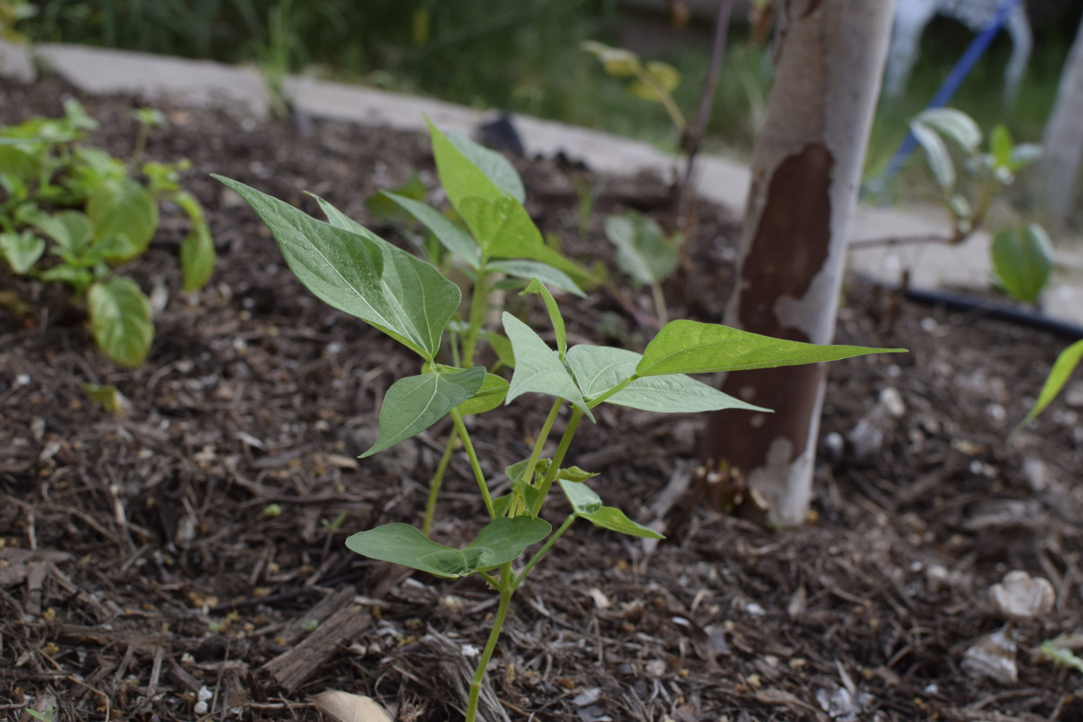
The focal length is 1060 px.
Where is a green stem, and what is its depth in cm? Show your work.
Pixel: (473, 462)
Edges: (454, 408), (494, 517)
Size in the image = sqrt((494 - 454)^2 + (517 - 408)^2) = 116 px
Physical size ≈ 3.6 cm
Depth = focal length * physical size / size in the image = 1060 * 3.6 / 116 = 32.9 cm
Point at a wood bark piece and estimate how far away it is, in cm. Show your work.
Pixel: (317, 647)
Edges: (275, 681), (366, 612)
Size in the image = sqrt((366 - 275)^2 + (681 - 612)^2) = 114 px
Physical size ≈ 4.2 cm
Depth = focal length * physical size / size in the image = 1060 * 4.2 / 114 = 39.1 cm
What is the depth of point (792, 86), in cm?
47.8
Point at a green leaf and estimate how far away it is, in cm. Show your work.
Pixel: (731, 351)
Edges: (644, 351), (904, 351)
Size in the image = 904 - 644 = 260 px
Physical size ≈ 7.3 cm
Depth = focal length * physical size / size in the image = 1060 * 7.3 / 260 = 29.8 cm
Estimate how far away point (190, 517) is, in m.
0.46
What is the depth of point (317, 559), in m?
0.45
